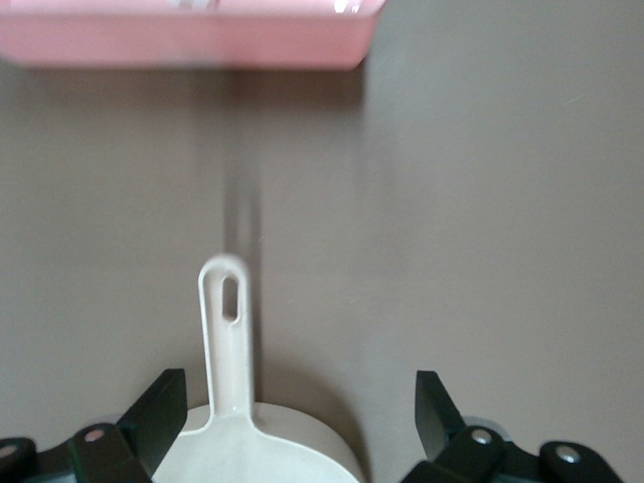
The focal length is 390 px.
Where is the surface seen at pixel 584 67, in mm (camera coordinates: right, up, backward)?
(208, 143, -310)

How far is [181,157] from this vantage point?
326 millimetres

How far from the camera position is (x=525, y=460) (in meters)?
0.101

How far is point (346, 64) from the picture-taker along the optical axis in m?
0.310

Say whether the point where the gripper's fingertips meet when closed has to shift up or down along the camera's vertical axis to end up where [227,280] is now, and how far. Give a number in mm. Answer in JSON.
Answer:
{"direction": "up", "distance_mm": 33}

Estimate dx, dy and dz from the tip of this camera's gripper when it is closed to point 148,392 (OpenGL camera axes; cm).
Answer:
(-4.9, 1.3, 3.5)

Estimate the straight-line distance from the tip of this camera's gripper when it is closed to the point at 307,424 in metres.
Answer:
0.177

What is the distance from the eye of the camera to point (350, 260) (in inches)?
12.79

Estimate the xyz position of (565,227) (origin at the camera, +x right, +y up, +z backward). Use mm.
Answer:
(196, 15, -317)

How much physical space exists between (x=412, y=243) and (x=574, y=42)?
0.205 metres

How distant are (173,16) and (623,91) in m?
0.340

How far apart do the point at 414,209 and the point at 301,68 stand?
0.148 metres

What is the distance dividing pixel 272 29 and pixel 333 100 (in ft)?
0.268

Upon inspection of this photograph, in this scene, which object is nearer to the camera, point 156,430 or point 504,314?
point 156,430

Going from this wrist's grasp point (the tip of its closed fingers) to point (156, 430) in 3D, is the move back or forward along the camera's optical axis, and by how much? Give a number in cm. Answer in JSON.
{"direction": "back", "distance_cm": 3.8}

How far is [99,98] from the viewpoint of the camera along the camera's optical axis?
32.6 centimetres

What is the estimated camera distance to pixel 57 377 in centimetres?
33.9

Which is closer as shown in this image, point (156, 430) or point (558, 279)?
point (156, 430)

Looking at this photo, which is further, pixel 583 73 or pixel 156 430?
pixel 583 73

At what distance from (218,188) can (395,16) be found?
0.201 m

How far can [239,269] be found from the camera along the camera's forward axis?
326 millimetres

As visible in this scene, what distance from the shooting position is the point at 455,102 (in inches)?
12.41

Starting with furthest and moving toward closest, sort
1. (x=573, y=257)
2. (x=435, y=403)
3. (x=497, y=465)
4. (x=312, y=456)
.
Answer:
1. (x=573, y=257)
2. (x=312, y=456)
3. (x=435, y=403)
4. (x=497, y=465)

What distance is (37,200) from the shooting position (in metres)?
0.333

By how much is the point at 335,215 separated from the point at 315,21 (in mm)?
142

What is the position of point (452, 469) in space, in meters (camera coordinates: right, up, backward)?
(0.029, -0.050, -0.087)

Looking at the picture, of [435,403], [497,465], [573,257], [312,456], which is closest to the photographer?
[497,465]
